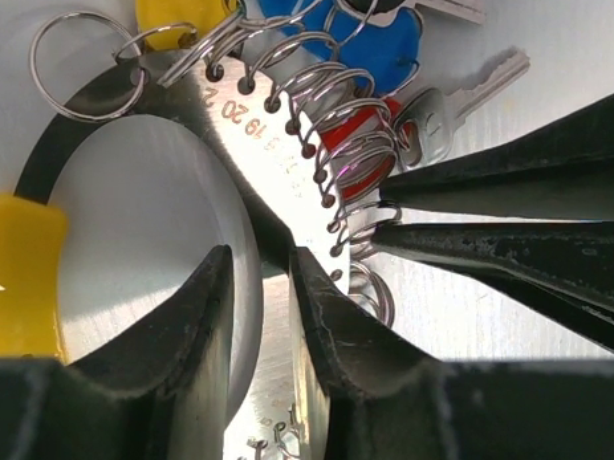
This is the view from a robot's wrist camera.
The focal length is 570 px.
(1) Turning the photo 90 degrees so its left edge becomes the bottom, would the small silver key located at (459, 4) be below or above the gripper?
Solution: Above.
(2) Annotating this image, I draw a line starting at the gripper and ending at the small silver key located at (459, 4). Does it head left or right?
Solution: Right.
